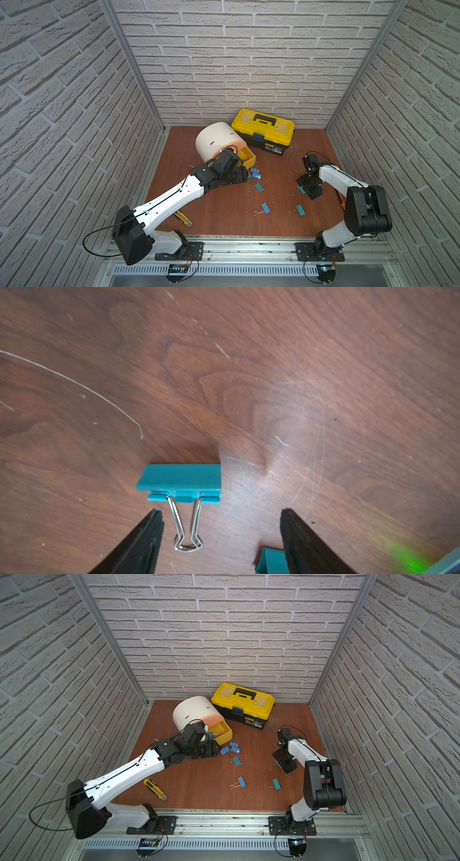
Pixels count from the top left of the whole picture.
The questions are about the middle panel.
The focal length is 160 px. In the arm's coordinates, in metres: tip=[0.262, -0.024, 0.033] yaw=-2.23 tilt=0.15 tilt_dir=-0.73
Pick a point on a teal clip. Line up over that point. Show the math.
Teal clip: at (181, 480)
Going straight down, the gripper lands at: (223, 489)
Offset right in the image ≈ -0.026 m
Offset up in the image ≈ 0.018 m
Image right, in the arm's axes = (cos(yaw), sin(yaw)) = (cos(-2.23), sin(-2.23)) = (-0.612, -0.790)
Image up, in the arm's axes = (-sin(yaw), cos(yaw)) = (0.790, -0.612)
Move = offset right * image right + offset up * image up = -0.026 * (-0.612, -0.790) + 0.018 * (0.790, -0.612) = (0.030, 0.010) m
New position = tip + move = (0.262, -0.024) + (0.030, 0.010) = (0.292, -0.014) m
Length of the move = sqrt(0.030^2 + 0.010^2) = 0.032 m
Already lined up (within 0.02 m)? 0.032 >= 0.02, so no
